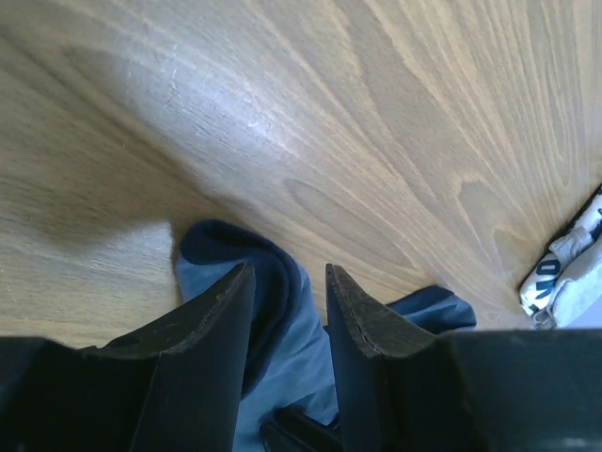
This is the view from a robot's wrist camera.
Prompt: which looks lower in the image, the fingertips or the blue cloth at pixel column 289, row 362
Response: the blue cloth at pixel column 289, row 362

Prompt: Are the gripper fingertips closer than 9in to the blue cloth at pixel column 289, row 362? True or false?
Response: true

